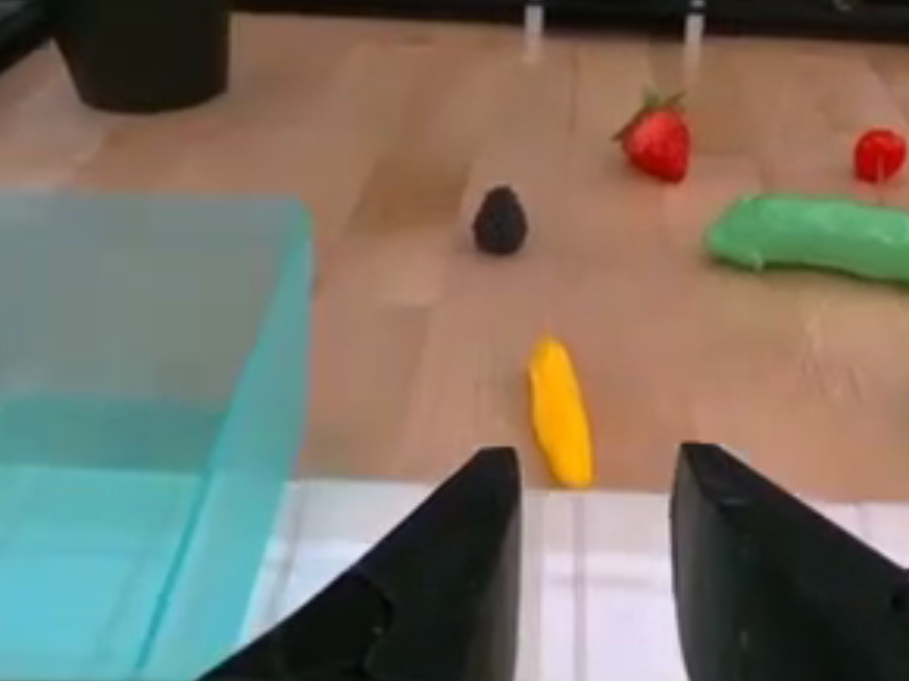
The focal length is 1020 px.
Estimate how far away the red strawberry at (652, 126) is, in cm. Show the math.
True span ≈ 4.0 cm
Opposite edges: (652, 95), (652, 173)
Apparent span = 173 - 95 = 78 px
Depth = focal length * true span / apparent span = 1020 * 4.0 / 78 = 52.3 cm
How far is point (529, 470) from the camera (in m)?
0.314
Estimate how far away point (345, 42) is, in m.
0.660
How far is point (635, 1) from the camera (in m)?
0.690
